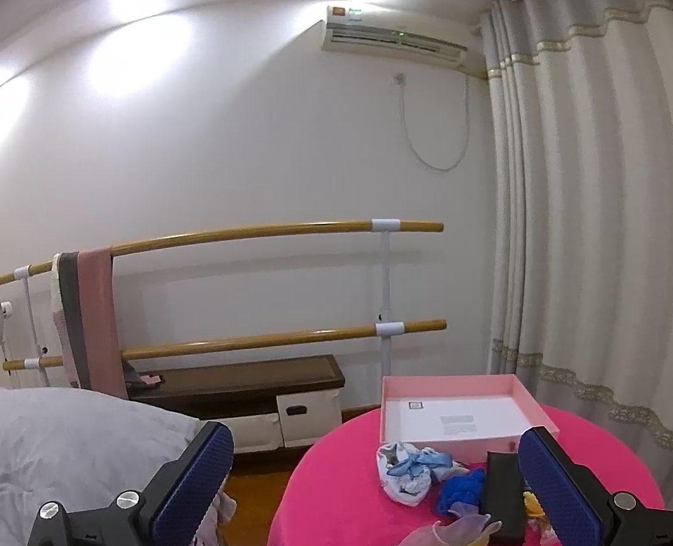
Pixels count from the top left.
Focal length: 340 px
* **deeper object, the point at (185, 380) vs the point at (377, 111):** The point at (377, 111)
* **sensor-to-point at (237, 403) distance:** 1.61 metres
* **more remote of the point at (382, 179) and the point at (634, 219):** The point at (382, 179)
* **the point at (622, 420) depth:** 1.02 metres
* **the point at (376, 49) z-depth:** 1.80 metres
